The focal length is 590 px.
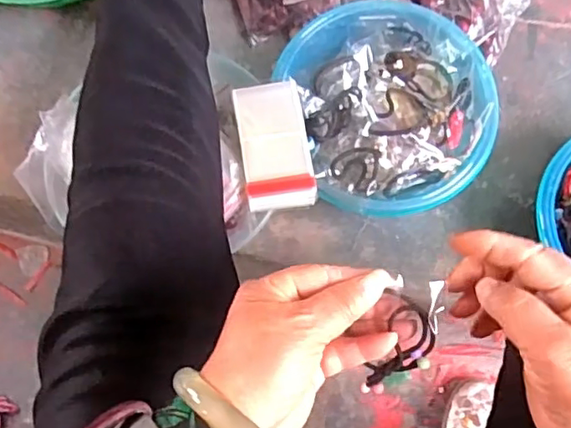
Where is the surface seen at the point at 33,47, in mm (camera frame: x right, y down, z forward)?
(-295, -194, 723)

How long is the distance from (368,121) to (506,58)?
23.4 cm

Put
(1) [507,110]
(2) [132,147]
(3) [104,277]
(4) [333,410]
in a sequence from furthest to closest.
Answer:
(4) [333,410]
(1) [507,110]
(2) [132,147]
(3) [104,277]

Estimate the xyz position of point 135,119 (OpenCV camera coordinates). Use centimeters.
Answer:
(-12.2, -7.6, 49.5)

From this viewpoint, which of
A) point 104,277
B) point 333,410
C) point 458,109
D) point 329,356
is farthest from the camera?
point 333,410

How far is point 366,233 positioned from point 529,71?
0.278 meters

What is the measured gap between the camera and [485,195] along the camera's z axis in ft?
2.115

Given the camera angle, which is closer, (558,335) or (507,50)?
(558,335)

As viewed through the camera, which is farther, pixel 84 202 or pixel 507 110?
pixel 507 110

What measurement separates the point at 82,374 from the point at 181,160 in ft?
0.607

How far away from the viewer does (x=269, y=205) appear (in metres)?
0.567

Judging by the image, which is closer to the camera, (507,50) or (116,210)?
(116,210)

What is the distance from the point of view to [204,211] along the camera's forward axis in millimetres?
481

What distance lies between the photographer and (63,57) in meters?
0.723

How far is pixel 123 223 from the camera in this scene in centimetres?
44.0

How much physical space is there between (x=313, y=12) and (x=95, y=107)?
278 mm

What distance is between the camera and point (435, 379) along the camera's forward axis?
2.474 feet

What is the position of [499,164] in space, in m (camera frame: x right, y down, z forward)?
(0.235, -0.054, 0.654)

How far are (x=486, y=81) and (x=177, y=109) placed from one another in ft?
1.005

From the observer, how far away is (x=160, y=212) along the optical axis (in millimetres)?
453

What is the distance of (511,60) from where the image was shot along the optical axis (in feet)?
2.301

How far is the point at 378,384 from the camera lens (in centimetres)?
35.3

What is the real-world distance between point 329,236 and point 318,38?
0.207 metres
